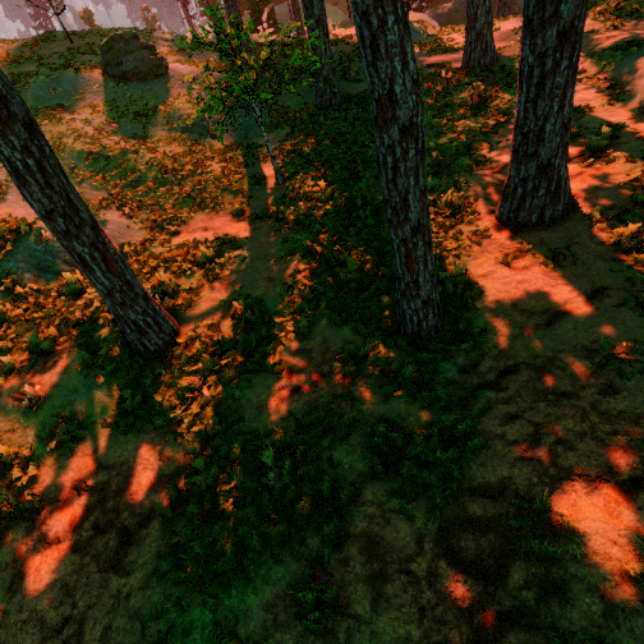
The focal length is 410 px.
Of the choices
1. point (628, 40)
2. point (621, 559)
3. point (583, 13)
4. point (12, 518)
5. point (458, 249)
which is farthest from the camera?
point (628, 40)

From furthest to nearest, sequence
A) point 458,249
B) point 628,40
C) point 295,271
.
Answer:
point 628,40 → point 295,271 → point 458,249

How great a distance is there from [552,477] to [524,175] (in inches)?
235

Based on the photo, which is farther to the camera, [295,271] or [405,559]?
[295,271]

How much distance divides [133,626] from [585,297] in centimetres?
829

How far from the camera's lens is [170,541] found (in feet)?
18.3

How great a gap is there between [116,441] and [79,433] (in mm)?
804

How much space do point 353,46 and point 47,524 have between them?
29.2m

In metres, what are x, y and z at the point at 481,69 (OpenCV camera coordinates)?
(6.41, -10.27, 17.50)

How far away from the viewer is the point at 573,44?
23.1 ft

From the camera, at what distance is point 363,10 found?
4.34 m

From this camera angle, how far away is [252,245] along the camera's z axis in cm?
1164

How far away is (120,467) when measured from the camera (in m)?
6.84

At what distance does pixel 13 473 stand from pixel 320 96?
1887 cm

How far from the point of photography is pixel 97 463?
275 inches

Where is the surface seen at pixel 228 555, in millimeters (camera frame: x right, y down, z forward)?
(-1266, 3118, 5295)

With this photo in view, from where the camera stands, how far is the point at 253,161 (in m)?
16.6

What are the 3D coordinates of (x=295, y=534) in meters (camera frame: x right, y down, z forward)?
(-0.36, 2.85, 5.37)

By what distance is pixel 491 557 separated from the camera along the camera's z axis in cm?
473

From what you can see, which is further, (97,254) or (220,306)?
(220,306)

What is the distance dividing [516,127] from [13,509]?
11317mm

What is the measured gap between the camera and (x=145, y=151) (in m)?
16.2

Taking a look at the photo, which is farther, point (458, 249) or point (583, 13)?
point (458, 249)
